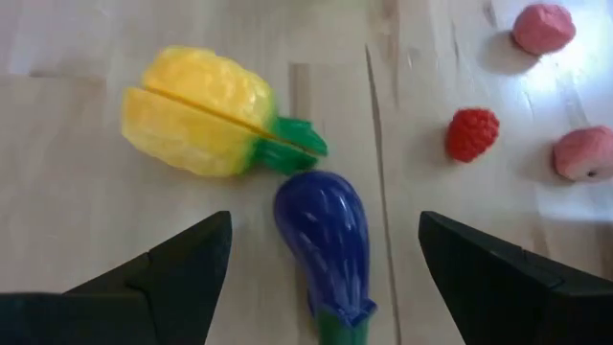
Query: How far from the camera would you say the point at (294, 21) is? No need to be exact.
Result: The depth is 17 centimeters.
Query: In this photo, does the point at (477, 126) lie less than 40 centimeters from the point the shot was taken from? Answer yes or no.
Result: yes
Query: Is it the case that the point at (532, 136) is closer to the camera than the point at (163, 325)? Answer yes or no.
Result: no
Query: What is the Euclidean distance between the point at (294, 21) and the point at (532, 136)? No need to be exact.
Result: approx 15 centimeters
